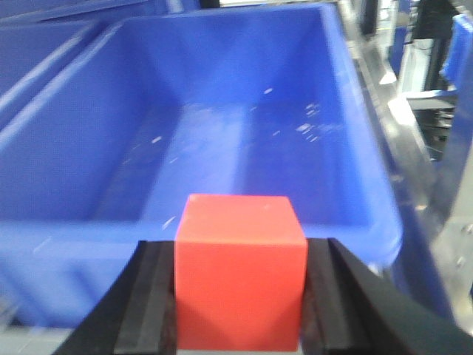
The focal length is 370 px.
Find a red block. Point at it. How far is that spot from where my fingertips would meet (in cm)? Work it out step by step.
Where the fingertips would meet: pixel (238, 256), depth ≈ 12.0 cm
Red block: pixel (239, 280), depth ≈ 9.3 cm
Forward = object depth − fingertip depth = 9.3 − 12.0 = -2.7 cm
Right of the fingertips ≈ 0.0 cm
Down from the fingertips ≈ -0.1 cm
Straight-line distance = √(forward² + right² + down²) = √((-2.7)² + 0.0² + (-0.1)²) = 2.7 cm
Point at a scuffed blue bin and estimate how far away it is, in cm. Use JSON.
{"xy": [222, 141], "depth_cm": 61.2}
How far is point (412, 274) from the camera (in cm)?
42.5
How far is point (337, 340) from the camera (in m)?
0.088
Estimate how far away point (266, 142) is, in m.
0.600
